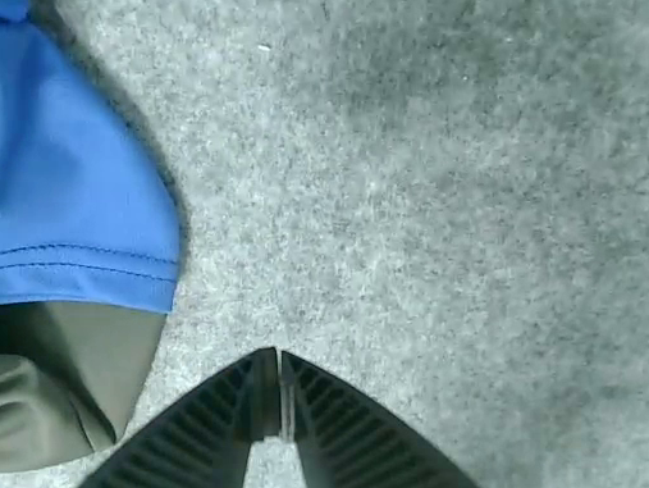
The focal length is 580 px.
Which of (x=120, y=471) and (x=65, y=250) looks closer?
(x=120, y=471)

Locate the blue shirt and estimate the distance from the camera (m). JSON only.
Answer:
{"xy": [21, 176], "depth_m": 0.159}

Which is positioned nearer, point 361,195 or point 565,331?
point 361,195

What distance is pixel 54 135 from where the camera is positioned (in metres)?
0.16

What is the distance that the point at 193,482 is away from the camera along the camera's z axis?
8.6cm

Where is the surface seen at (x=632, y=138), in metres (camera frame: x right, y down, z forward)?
(0.099, -0.034, 0.190)

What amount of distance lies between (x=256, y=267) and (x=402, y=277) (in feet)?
0.17

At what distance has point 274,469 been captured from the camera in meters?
0.23

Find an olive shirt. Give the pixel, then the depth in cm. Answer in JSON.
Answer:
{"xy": [8, 381], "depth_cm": 18.1}

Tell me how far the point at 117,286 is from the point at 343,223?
77 millimetres

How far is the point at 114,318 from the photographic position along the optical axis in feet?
0.64

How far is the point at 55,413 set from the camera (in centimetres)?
19.2

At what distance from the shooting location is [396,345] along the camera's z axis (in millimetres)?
214

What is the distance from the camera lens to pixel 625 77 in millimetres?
182

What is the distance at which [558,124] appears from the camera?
187 millimetres

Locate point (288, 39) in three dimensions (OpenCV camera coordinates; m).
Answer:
(-0.011, -0.060, 0.173)

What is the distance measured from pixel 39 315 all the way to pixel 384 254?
0.392 feet

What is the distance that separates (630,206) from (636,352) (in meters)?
0.06

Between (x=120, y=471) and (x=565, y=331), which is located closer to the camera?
(x=120, y=471)
